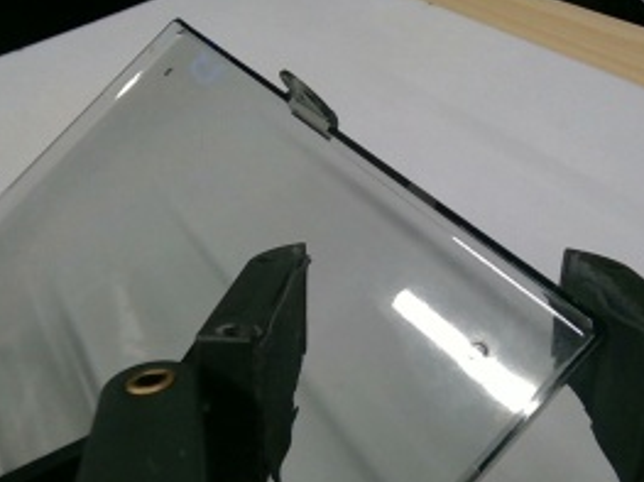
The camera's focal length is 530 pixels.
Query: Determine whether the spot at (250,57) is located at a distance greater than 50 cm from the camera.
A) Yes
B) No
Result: B
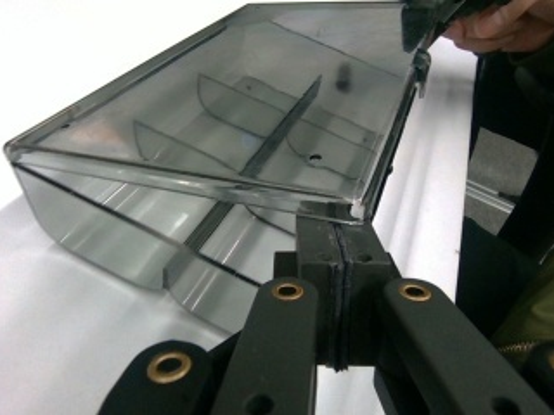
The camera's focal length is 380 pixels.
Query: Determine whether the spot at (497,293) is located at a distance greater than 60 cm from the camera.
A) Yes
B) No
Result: B
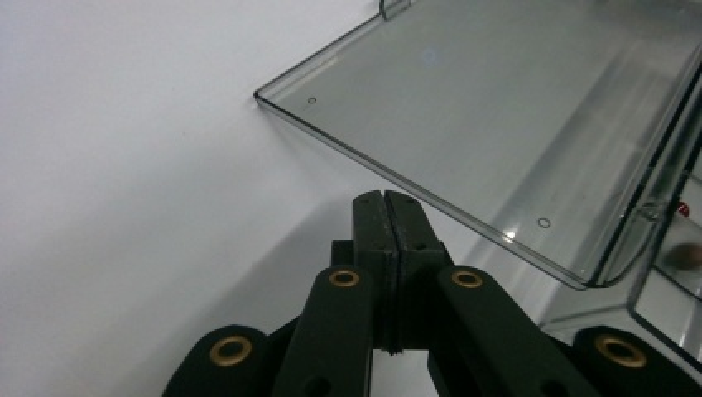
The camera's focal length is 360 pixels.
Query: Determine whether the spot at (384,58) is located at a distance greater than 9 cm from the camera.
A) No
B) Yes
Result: B
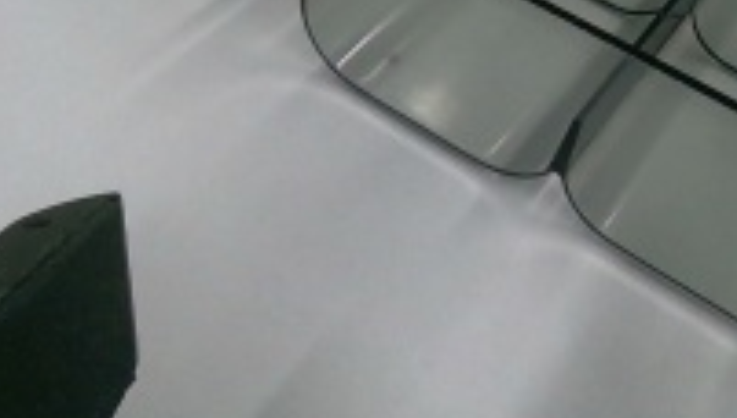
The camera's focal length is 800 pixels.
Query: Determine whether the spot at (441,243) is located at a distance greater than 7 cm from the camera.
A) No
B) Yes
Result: B
